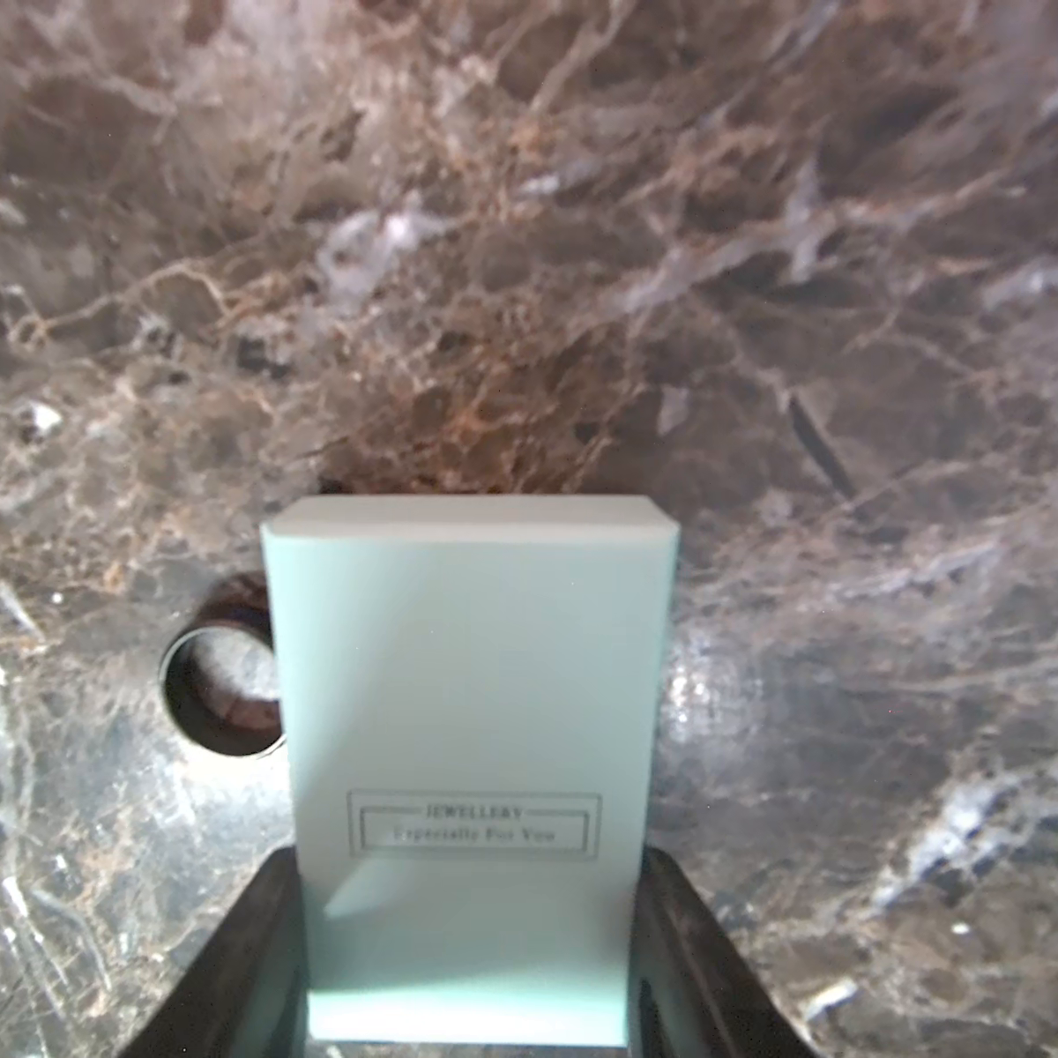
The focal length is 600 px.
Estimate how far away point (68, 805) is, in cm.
11.1
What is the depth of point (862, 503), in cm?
8.6
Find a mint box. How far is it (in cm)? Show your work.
Position in the image: (472, 678)
Endpoints: (288, 771), (651, 771)
Span in pixels = 651 - 288 = 363 px
True span ≈ 4.9 cm
Depth = focal length * true span / span in pixels = 600 * 4.9 / 363 = 8.1 cm
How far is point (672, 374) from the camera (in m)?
0.08
